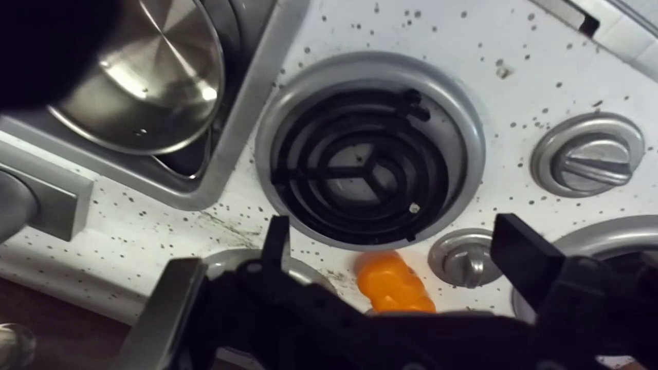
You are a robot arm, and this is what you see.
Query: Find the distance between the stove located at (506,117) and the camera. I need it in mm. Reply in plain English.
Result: Along the camera's viewing axis, the stove located at (506,117) is 205 millimeters out.
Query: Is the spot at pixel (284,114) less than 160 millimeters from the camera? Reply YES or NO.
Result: NO.
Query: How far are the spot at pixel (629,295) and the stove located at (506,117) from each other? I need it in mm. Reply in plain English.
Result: Straight-line distance, the spot at pixel (629,295) to the stove located at (506,117): 117 millimeters.
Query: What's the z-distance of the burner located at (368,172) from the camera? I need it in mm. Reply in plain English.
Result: The camera is separated from the burner located at (368,172) by 220 millimeters.
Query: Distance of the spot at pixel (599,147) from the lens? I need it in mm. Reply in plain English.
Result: Looking through the camera, the spot at pixel (599,147) is about 199 millimeters away.
